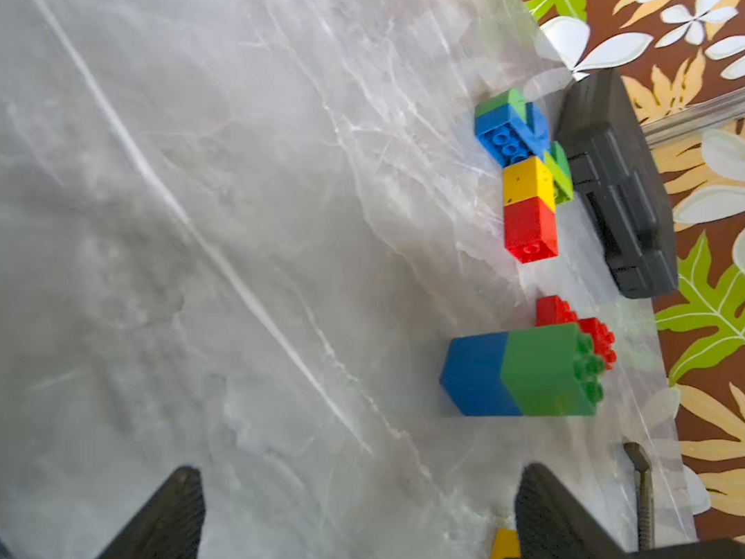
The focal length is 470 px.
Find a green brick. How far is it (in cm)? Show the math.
Position in the image: (550, 366)
Edge pixels: (502, 370), (603, 368)
Span in pixels = √((603 − 502)² + (370 − 368)²) = 101 px
Actual span ≈ 5.1 cm
Distance = focal length × actual span / span in pixels = 470 × 5.1 / 101 = 23.7 cm
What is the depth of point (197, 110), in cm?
19.5
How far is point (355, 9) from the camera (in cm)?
30.3
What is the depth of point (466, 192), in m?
0.36
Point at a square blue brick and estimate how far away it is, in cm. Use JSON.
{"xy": [508, 138], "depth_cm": 39.0}
